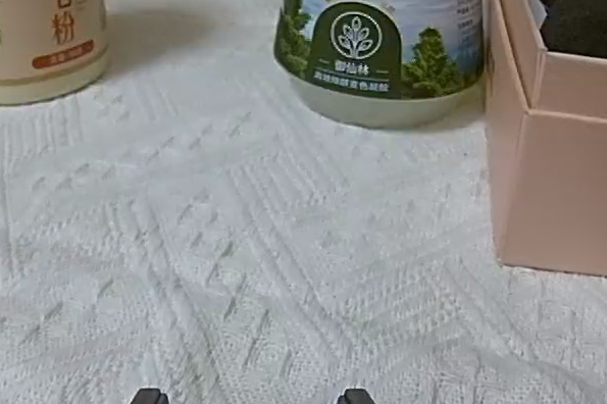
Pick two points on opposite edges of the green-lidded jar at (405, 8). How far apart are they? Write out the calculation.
Physical span ≈ 7.6 cm
Edge pixels: (283, 2), (480, 12)
Span in the image = √((480 − 283)² + (12 − 2)²) = 197 px
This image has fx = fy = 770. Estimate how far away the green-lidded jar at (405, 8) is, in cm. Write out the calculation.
Distance from the camera = focal length × physical span ÷ span in the image = 770 × 7.6 ÷ 197 = 29.7 cm
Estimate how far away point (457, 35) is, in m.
0.27
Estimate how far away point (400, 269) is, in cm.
23.0
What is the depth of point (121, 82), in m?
0.33
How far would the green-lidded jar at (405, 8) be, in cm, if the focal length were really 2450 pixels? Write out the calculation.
Distance from the camera = focal length × physical span ÷ span in the image = 2450 × 7.6 ÷ 197 = 94.5 cm
